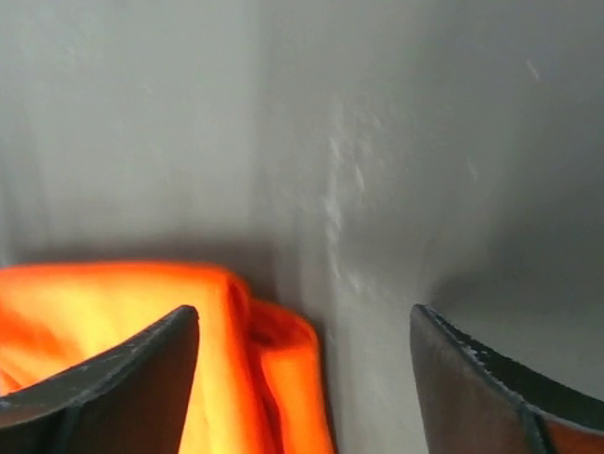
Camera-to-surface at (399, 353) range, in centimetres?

15.9

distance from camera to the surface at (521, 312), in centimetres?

13.0

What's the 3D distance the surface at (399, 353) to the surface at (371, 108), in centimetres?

7.8

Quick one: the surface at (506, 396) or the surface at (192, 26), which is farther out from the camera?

surface at (192, 26)

